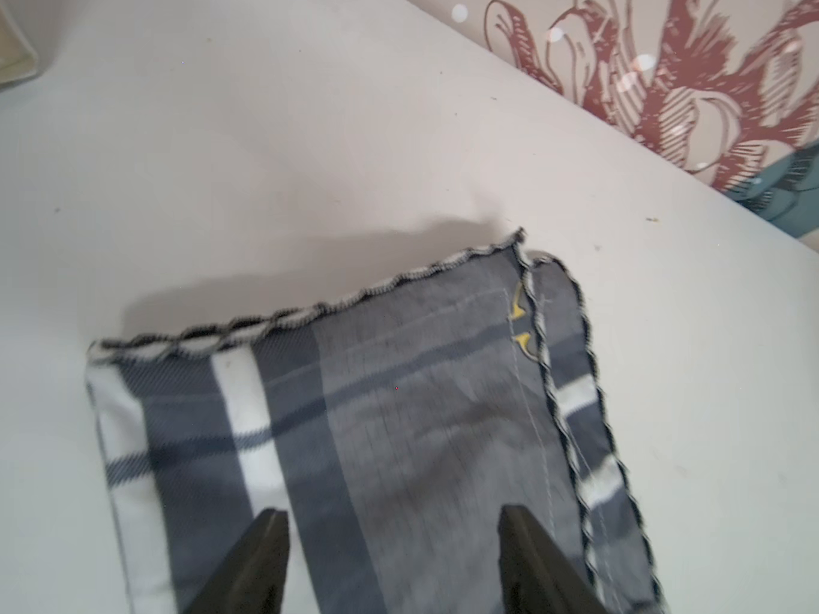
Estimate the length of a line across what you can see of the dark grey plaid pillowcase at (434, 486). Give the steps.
Actual size ≈ 22.2 cm
Edges: (124, 568), (610, 441)
Size in the image = √((610 - 124)² + (568 - 441)²) = 502 px
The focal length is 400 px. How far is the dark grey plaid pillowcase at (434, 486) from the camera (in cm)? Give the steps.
Depth = focal length · actual size / size in the image = 400 · 22.2 / 502 = 17.7 cm
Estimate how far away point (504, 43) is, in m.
0.240
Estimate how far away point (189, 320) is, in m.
0.162
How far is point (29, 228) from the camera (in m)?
0.149
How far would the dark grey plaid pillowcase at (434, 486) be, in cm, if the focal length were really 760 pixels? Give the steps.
Depth = focal length · actual size / size in the image = 760 · 22.2 / 502 = 33.6 cm
